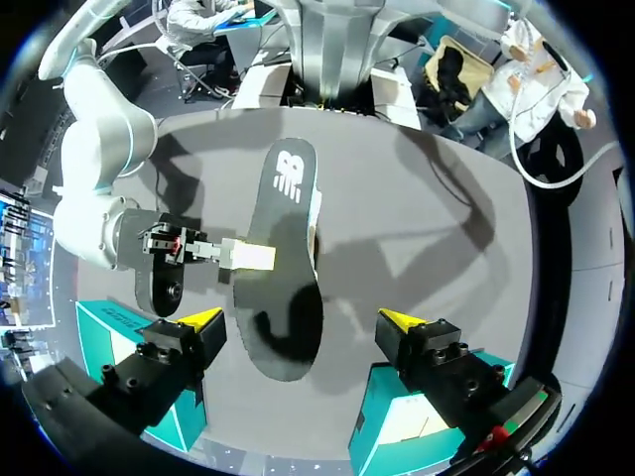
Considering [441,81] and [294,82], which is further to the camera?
[441,81]

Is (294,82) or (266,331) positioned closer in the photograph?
(266,331)

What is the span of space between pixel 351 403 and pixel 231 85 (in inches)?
80.12

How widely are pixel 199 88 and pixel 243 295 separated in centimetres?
197.0

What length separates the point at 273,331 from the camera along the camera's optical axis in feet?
0.62

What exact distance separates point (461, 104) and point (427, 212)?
149.6 cm

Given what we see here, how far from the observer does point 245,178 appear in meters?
0.46

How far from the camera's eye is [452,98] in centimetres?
107.6

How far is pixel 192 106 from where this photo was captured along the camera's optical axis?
1362mm

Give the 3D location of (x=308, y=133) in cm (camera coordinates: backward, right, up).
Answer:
(-47.9, -0.2, 25.6)

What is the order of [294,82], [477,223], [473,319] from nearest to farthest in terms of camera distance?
[473,319] → [477,223] → [294,82]

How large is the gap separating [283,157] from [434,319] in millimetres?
468

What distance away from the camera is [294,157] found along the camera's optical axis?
0.22 metres

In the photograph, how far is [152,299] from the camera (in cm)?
15.8

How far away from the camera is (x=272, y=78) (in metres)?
0.78

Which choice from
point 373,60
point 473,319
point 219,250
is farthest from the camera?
point 373,60

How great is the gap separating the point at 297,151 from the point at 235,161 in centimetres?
31.0

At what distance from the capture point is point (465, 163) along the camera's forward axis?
18.57 inches

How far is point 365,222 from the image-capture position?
442 millimetres

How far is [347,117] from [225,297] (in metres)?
0.53

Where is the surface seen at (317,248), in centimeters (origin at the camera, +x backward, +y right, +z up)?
(-43.4, 1.9, -2.5)

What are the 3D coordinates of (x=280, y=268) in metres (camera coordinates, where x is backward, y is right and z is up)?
(-0.197, -0.027, -0.030)
